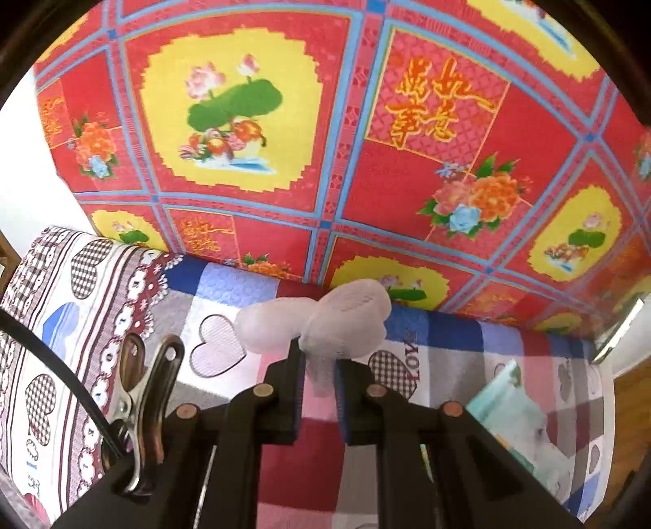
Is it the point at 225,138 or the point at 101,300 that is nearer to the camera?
the point at 225,138

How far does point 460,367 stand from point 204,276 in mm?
260

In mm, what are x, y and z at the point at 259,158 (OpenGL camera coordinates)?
(-34, 71, -135)

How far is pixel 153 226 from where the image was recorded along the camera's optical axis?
7.98 inches

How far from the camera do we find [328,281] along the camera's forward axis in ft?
0.76

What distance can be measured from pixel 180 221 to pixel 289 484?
23.0cm

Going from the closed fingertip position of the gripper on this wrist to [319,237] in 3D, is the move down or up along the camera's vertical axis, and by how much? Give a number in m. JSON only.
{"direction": "up", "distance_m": 0.065}

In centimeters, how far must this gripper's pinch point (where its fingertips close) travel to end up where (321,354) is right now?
2.1

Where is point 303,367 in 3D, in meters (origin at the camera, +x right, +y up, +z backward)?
(-0.005, -0.037, -0.098)

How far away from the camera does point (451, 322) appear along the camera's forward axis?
0.23m

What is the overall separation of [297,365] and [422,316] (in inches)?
6.80

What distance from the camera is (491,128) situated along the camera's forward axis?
9.1 centimetres

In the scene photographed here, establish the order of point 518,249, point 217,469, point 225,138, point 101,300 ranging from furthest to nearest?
1. point 101,300
2. point 518,249
3. point 225,138
4. point 217,469

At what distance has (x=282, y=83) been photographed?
95 mm

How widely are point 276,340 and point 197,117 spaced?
0.440ft

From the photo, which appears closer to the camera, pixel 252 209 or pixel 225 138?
pixel 225 138

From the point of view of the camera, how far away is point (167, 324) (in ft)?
0.62

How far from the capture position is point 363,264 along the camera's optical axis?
0.670ft

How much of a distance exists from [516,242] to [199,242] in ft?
0.90

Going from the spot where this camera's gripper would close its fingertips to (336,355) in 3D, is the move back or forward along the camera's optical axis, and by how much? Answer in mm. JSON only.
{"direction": "back", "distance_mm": 22}

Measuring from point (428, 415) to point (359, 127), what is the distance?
131 millimetres

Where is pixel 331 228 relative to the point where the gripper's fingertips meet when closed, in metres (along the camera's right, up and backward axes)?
(0.011, 0.070, -0.047)

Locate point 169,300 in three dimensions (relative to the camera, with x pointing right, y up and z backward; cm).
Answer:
(-13.5, -2.1, -20.1)

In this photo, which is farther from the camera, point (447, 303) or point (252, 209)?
point (447, 303)

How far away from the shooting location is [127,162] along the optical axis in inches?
5.40

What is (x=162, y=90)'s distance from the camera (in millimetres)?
94

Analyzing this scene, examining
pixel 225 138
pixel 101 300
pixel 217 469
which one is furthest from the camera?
pixel 101 300
